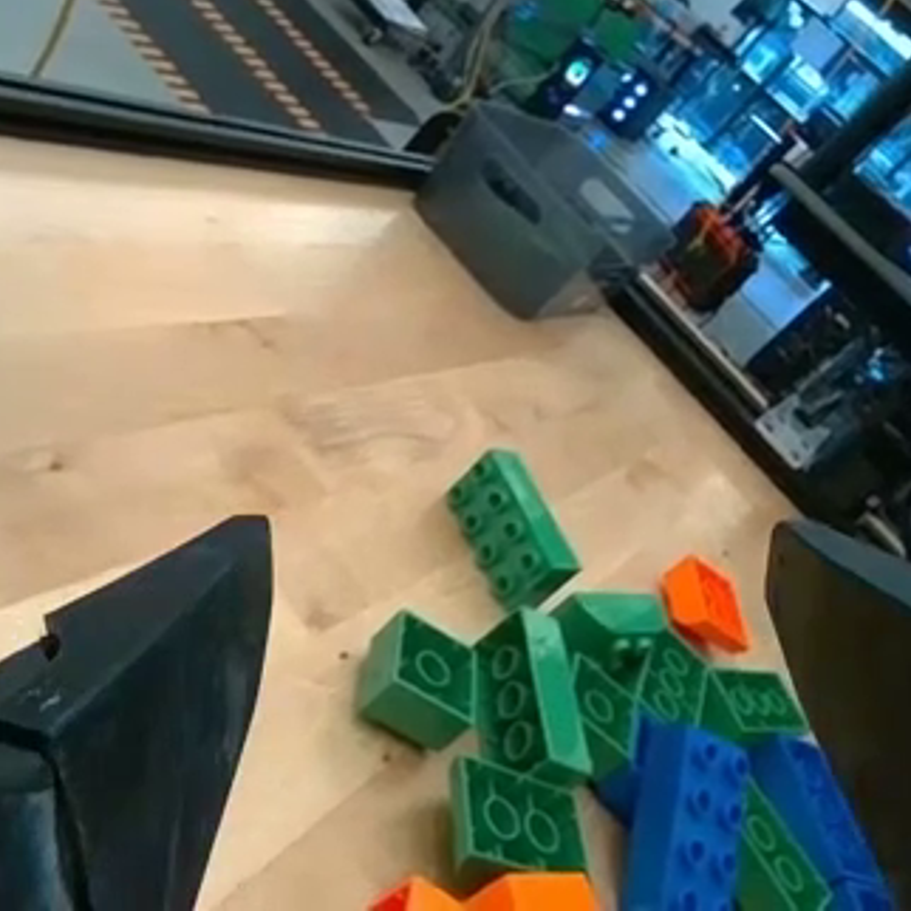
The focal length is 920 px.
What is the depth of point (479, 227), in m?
0.63
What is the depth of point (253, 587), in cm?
9.7
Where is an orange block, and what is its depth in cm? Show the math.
Position in the image: (697, 589)
Endpoints: (689, 559), (713, 643)
Size in the image = √((713 - 689)² + (643 - 559)²) = 87 px
True size ≈ 4.4 cm
Depth = focal length · true size / size in the image = 920 · 4.4 / 87 = 46.5 cm
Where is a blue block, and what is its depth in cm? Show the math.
Position in the image: (697, 768)
Endpoints: (634, 815), (738, 828)
Size in the image = √((738 - 634)² + (828 - 815)²) = 105 px
True size ≈ 3.7 cm
Depth = focal length · true size / size in the image = 920 · 3.7 / 105 = 32.4 cm
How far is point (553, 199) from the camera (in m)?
0.61
